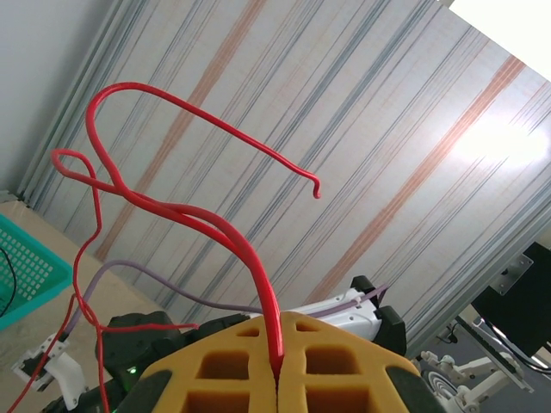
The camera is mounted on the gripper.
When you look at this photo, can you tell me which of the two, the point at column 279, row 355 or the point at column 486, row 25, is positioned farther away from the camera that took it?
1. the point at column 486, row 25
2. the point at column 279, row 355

1.

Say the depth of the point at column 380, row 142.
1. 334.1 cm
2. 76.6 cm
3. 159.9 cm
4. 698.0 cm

2.

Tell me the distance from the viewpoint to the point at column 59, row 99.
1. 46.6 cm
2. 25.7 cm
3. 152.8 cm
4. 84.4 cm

4.

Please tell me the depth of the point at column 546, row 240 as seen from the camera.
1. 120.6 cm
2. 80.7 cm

2.

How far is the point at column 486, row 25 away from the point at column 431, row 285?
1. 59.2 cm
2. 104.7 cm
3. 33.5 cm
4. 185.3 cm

1.

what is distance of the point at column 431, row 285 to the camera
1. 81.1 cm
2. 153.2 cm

1.

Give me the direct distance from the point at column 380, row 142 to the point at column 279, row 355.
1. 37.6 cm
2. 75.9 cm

2.

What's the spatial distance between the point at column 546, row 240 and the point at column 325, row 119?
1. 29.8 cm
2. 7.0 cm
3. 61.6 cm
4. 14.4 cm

3.

